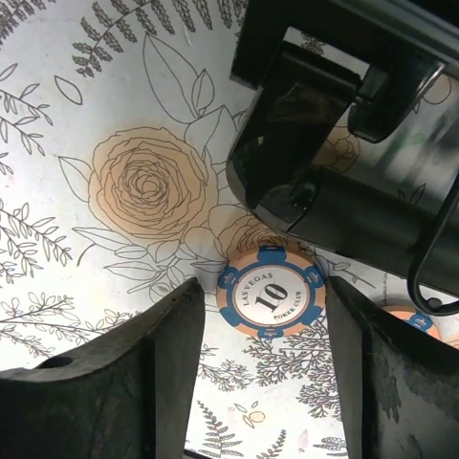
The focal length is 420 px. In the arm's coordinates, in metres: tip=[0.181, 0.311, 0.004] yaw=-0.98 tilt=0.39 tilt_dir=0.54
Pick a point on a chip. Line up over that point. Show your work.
Chip: pixel (270, 282)
Where the gripper would land: (264, 284)
Gap right in the image ≈ 0.002 m
Gap up in the image ≈ 0.002 m
Image right, in the arm's axes = (cos(yaw), sin(yaw)) = (cos(-0.98), sin(-0.98)) = (0.557, -0.830)
Image up, in the arm's axes = (-sin(yaw), cos(yaw)) = (0.830, 0.557)
Move = gap right × image right + gap up × image up = 0.002 × (0.557, -0.830) + 0.002 × (0.830, 0.557) = (0.003, -0.001) m
New position = tip + move = (0.181, 0.311) + (0.003, -0.001) = (0.184, 0.310) m
Distance to move = √(0.003² + (-0.001)²) = 0.003 m
Already lined up (within 0.02 m)? 0.003 < 0.02, so yes
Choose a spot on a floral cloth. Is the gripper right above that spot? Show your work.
Floral cloth: pixel (50, 110)
Where the gripper would land: (264, 284)
Gap right in the image ≈ -0.061 m
Gap up in the image ≈ 0.063 m
Image right, in the arm's axes = (cos(yaw), sin(yaw)) = (cos(-0.98), sin(-0.98)) = (0.557, -0.830)
Image up, in the arm's axes = (-sin(yaw), cos(yaw)) = (0.830, 0.557)
Move = gap right × image right + gap up × image up = -0.061 × (0.557, -0.830) + 0.063 × (0.830, 0.557) = (0.018, 0.086) m
New position = tip + move = (0.181, 0.311) + (0.018, 0.086) = (0.199, 0.397) m
Distance to move = √(0.018² + 0.086²) = 0.088 m
Lined up (within 0.02 m)? 0.088 ≥ 0.02, so no
